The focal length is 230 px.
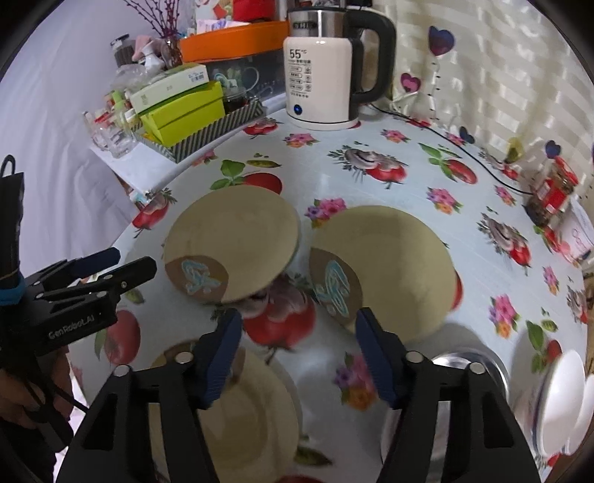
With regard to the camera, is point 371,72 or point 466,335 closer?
point 466,335

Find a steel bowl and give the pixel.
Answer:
(427,433)

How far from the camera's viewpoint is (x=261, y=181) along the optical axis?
0.295 meters

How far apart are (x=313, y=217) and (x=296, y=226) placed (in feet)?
0.123

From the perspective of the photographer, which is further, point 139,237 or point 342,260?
point 139,237

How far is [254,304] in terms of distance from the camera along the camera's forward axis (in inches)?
8.13

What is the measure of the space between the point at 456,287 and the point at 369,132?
0.319 metres

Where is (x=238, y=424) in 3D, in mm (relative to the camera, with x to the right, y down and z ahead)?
(-48, 141, 144)

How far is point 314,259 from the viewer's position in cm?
20.6

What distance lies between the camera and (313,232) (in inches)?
9.69

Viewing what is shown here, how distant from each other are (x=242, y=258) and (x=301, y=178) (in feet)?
0.459

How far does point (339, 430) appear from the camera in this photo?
5.58 inches

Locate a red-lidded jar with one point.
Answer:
[553,193]

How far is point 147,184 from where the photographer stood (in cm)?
32.8

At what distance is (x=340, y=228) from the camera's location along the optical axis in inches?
8.91

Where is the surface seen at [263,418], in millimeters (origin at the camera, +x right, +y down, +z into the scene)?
(-26, 131, 145)

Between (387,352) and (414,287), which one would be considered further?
(414,287)

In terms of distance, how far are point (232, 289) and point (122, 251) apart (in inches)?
7.65

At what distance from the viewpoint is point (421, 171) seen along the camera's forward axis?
11.85 inches
